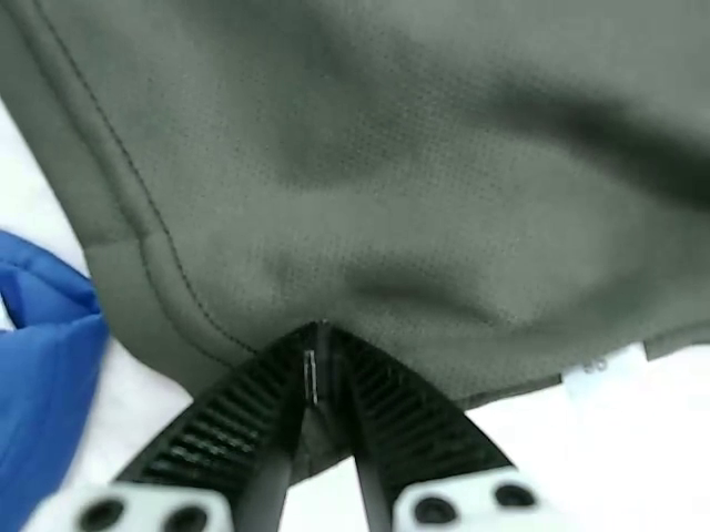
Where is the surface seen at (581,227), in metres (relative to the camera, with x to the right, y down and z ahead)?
(0.052, -0.009, 0.116)

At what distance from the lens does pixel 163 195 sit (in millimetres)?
115

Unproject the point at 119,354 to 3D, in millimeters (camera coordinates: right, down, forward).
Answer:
(-60, 22, 127)

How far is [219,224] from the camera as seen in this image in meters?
0.115

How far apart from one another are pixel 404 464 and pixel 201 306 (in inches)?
2.33

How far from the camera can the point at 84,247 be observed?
0.388 ft

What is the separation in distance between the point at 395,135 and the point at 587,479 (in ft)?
0.318

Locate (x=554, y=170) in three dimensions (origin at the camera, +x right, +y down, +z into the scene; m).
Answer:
(0.045, -0.022, 0.114)

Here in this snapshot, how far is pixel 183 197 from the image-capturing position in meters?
0.116

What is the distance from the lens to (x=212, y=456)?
81 millimetres

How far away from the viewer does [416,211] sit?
0.373 ft

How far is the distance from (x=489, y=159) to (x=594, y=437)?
2.87 inches

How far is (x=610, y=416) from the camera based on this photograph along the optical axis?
4.81 inches

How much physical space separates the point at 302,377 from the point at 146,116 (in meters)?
0.068

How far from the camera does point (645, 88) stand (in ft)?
0.344

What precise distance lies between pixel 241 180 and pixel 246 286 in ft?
0.081

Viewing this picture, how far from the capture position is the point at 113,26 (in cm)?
11.0

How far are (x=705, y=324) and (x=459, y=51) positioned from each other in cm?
8.3
